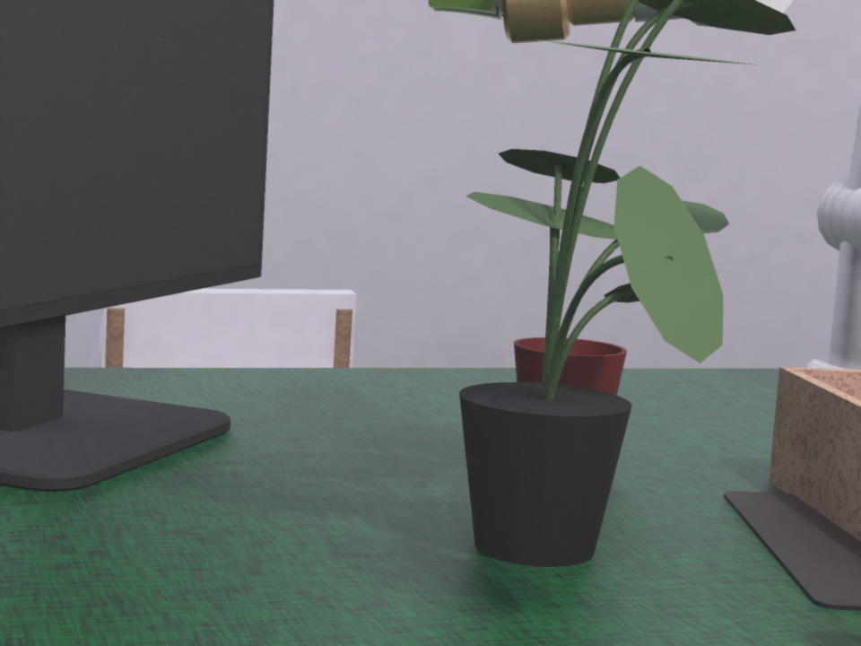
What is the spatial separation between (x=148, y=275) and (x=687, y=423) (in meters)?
0.42

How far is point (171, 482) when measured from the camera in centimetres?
92.0

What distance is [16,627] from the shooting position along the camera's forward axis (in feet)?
2.18

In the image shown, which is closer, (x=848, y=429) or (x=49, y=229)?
(x=848, y=429)

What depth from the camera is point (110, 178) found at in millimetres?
1036

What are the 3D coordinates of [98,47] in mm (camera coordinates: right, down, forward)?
(-212, -176, 1005)

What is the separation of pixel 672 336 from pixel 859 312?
0.67m

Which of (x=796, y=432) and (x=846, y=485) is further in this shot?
(x=796, y=432)

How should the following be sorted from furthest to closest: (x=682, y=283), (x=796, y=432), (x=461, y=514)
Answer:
(x=796, y=432), (x=461, y=514), (x=682, y=283)

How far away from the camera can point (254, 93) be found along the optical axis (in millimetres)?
1223

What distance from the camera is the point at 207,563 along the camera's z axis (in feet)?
2.52

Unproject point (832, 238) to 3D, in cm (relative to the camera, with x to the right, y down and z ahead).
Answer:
(32.9, -6.9, 129.0)

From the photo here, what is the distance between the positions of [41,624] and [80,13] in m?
0.45

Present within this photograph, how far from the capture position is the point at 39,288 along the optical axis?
970 mm

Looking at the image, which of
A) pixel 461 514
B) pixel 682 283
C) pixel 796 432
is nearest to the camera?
pixel 682 283

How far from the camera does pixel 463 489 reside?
94.6 centimetres

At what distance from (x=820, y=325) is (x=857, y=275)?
3094 mm

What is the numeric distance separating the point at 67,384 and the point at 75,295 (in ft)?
0.65

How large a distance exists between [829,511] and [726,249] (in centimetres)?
326.1

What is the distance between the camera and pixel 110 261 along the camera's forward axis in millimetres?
1047

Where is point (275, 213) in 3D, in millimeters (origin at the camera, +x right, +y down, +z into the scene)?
(-356, -251, 3627)

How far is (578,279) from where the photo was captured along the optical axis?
3962 millimetres

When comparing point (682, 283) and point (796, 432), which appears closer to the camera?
point (682, 283)
